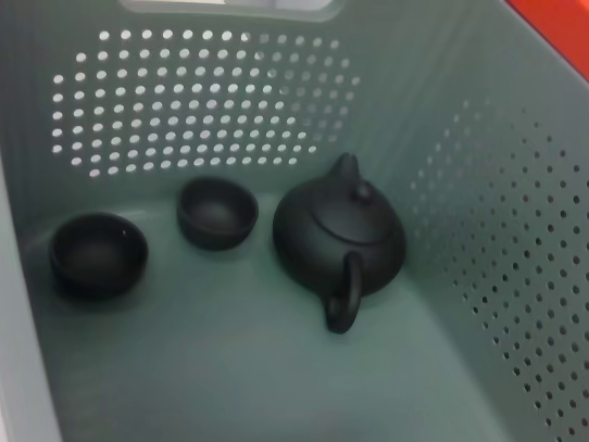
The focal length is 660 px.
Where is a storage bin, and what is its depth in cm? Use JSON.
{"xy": [199, 396], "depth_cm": 34.8}
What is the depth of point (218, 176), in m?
0.412
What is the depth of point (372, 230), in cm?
39.8
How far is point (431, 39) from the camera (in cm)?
37.2
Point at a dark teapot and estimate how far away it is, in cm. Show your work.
Location: (339, 236)
Opposite edges: (301, 185), (376, 290)
Span in the image = √((376 − 301)² + (290 − 185)²) = 129 px
True span ≈ 8.3 cm
Depth = focal length × true span ÷ span in the image = 660 × 8.3 ÷ 129 = 42.5 cm
